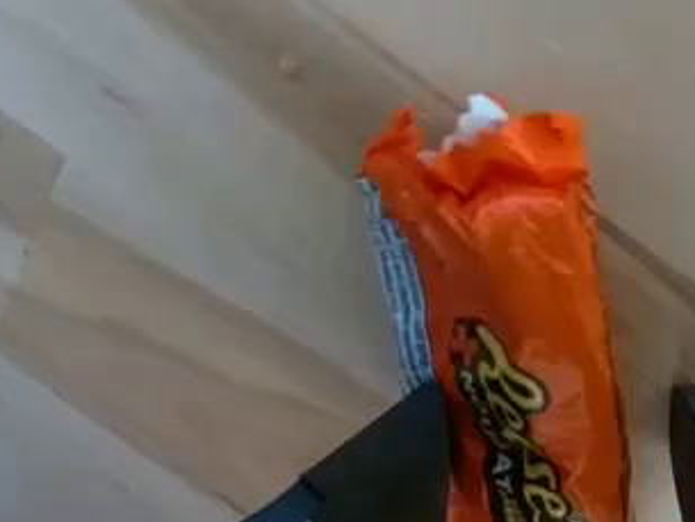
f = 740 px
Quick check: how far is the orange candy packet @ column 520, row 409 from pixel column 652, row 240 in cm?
The estimated distance from pixel column 652, row 240 to the orange candy packet @ column 520, row 409 is 2.8 cm.
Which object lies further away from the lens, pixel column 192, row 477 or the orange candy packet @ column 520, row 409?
Of pixel column 192, row 477 and the orange candy packet @ column 520, row 409, the one sitting further away is pixel column 192, row 477.
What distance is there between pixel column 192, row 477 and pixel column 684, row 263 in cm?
Going straight from pixel column 192, row 477 to pixel column 684, row 263 covers 9.3 cm.
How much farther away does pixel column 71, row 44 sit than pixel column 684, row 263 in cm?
Taking pixel column 684, row 263 as the reference, pixel column 71, row 44 is farther away by 2.6 cm.
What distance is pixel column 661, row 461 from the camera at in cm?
Pixel column 661, row 461 is at a depth of 10.1 cm.
